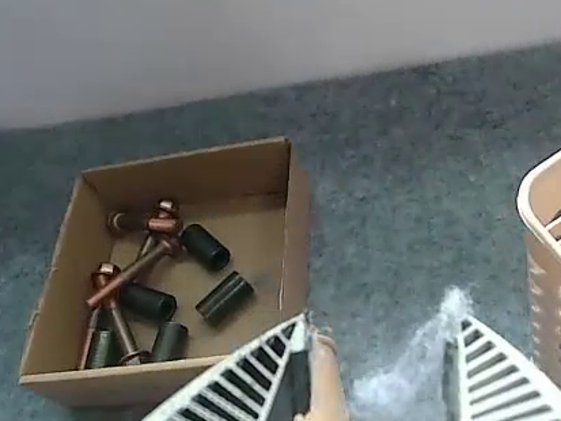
| foreground pick, the point at x=402, y=376 vs the point at x=409, y=15 | the point at x=402, y=376 |
| the point at x=409, y=15–the point at x=402, y=376 distance | 26.3cm |
| the point at x=109, y=45 z-depth | 49.4cm |
| the point at x=8, y=18 depth from viewpoint | 48.3cm |
